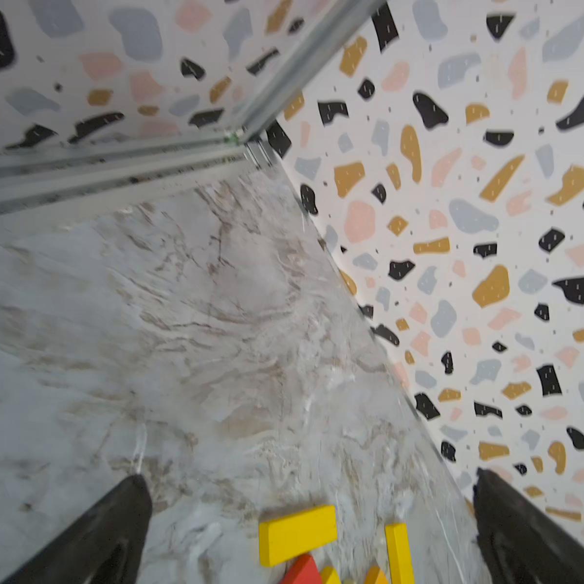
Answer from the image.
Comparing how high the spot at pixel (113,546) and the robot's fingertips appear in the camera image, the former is lower.
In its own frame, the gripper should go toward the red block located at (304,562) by 0 centimetres left and 25 centimetres down.
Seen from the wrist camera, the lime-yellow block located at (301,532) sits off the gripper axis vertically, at 23 centimetres down.
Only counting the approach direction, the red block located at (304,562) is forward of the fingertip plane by 11 centimetres.
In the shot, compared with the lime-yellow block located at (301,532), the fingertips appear higher.
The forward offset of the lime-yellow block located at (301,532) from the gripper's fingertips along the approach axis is 12 centimetres.
